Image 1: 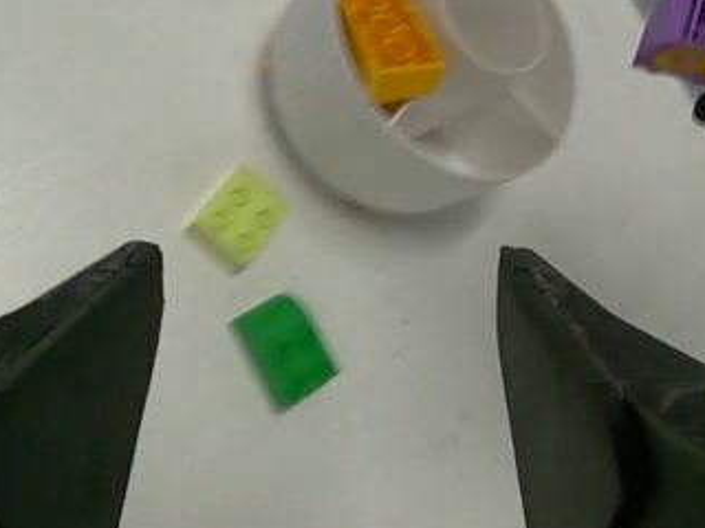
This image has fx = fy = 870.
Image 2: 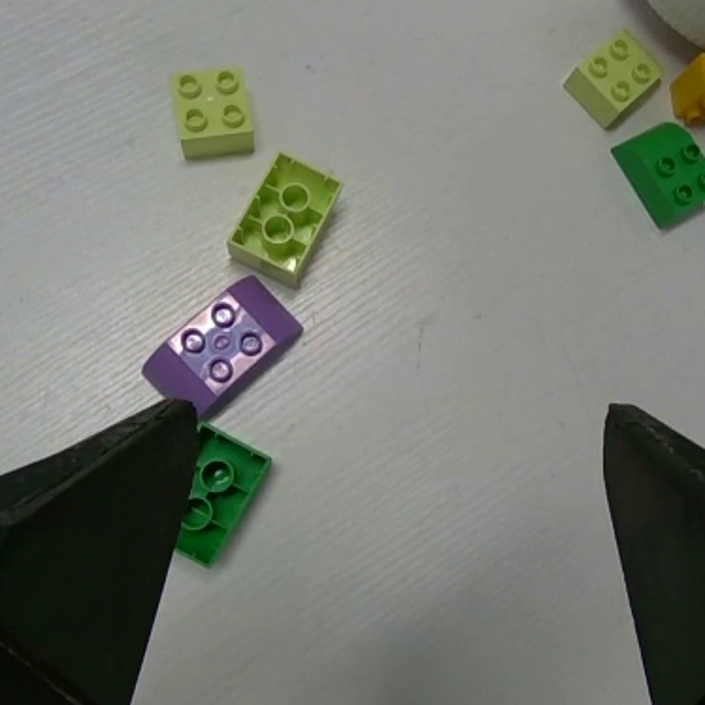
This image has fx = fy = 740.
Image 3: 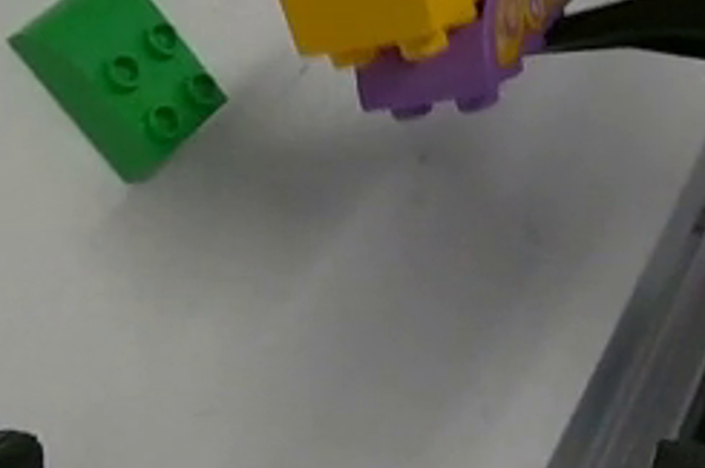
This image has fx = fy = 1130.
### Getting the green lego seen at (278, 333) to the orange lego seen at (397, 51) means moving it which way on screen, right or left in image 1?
right

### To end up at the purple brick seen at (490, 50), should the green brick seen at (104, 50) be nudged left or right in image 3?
right

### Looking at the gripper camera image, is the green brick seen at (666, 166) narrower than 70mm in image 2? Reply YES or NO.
YES

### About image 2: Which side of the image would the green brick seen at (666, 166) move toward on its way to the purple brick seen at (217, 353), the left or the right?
left

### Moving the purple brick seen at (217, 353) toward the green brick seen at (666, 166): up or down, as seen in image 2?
up

